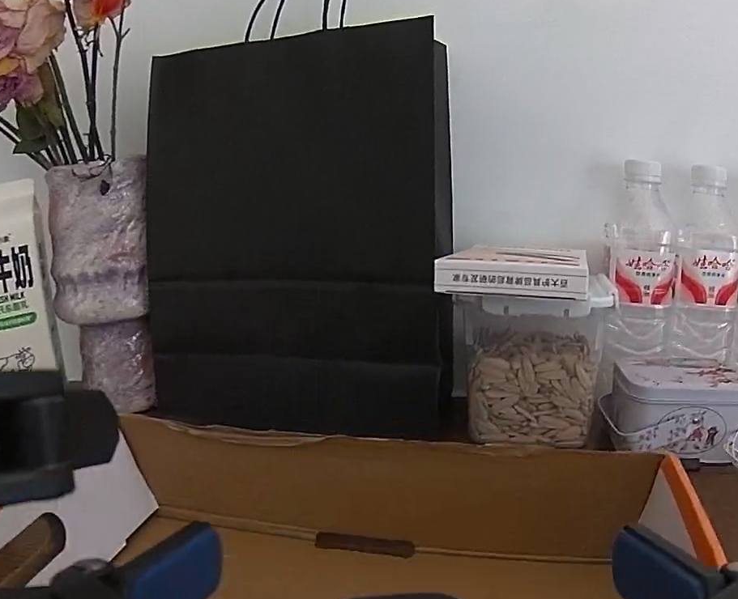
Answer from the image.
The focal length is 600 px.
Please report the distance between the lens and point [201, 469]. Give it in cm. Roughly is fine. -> 34 cm
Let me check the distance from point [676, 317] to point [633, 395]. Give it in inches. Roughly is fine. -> 4 in
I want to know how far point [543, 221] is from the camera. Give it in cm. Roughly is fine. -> 52 cm
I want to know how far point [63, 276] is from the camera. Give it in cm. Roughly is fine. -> 50 cm
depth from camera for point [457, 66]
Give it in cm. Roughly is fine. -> 51 cm
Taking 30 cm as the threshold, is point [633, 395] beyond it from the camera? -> Yes
